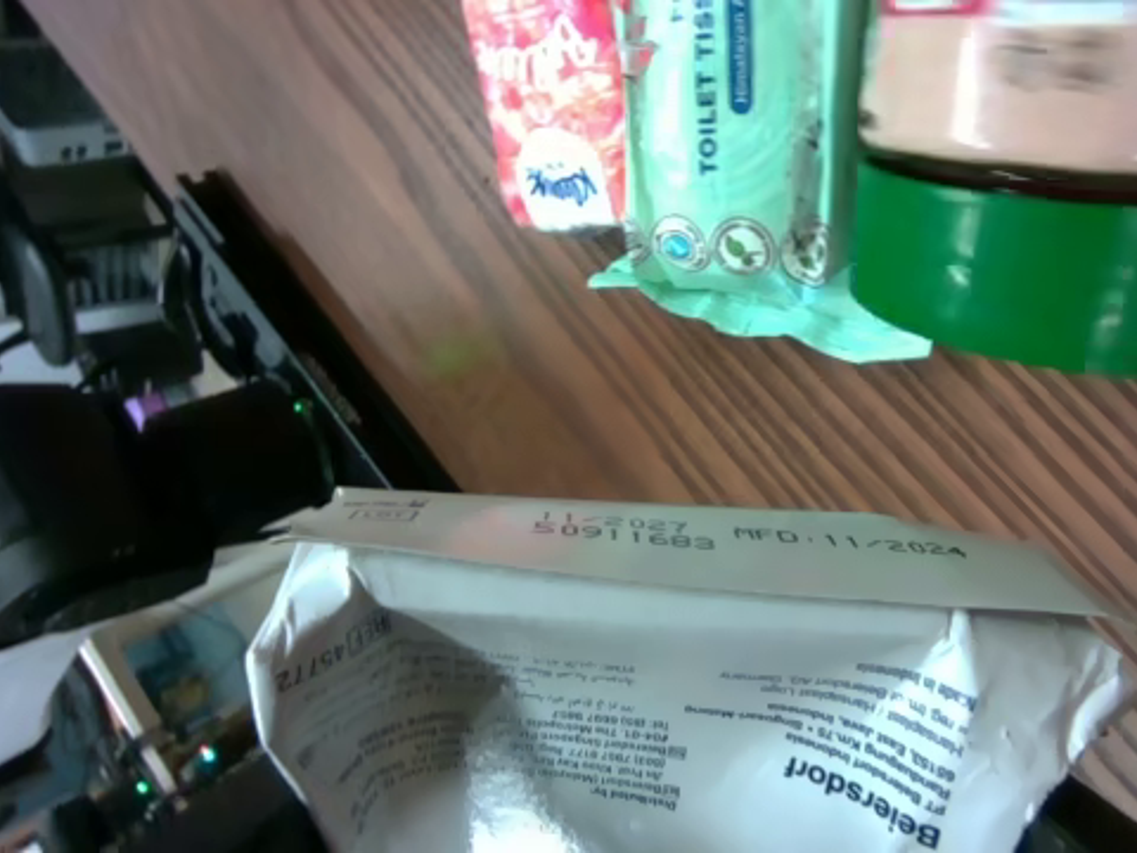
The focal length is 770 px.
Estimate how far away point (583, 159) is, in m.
0.190
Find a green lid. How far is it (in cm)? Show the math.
Pixel: (1102, 287)
Endpoints: (1089, 370), (1102, 204)
Span in pixels = sqrt((1102 - 1089)^2 + (370 - 204)^2) = 167 px
Real span: about 2.2 cm
Distance = focal length * real span / span in pixels = 770 * 2.2 / 167 = 10.1 cm
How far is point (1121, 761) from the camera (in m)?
0.185
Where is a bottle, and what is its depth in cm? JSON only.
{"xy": [1119, 140], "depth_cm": 9.1}
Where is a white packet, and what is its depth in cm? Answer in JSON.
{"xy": [775, 742], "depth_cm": 7.0}
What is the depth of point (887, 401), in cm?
19.2
